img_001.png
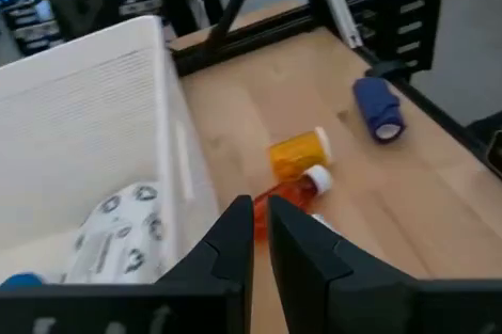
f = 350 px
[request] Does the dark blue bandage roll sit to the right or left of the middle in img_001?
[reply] right
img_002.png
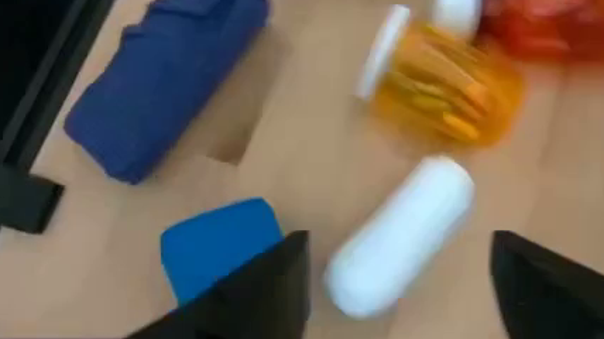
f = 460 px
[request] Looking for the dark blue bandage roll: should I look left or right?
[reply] left
